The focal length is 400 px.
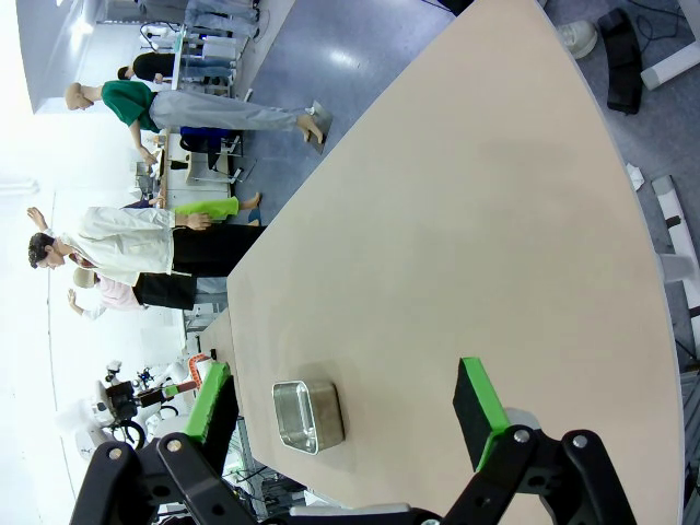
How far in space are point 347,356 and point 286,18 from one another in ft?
11.662

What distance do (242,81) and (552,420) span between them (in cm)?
471.8

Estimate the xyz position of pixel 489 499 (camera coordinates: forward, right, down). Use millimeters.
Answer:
(75, 31, 52)

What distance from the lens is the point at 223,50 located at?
3931mm

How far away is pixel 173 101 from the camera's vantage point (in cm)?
216.4

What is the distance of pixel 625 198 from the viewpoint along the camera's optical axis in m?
0.249

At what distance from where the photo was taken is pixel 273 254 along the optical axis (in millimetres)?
869

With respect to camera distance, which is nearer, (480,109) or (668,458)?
(668,458)

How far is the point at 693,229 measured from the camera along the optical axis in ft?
2.501

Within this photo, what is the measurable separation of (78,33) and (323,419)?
18.310ft

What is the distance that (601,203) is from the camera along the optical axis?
268 millimetres

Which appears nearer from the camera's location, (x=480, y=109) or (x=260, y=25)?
(x=480, y=109)

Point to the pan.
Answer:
[307,415]

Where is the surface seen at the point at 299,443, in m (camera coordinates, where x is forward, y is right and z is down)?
(0.700, -0.098, 0.327)

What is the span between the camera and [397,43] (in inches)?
69.22

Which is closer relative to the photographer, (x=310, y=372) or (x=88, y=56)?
(x=310, y=372)

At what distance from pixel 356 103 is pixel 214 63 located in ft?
9.309

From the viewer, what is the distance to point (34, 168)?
3.981m
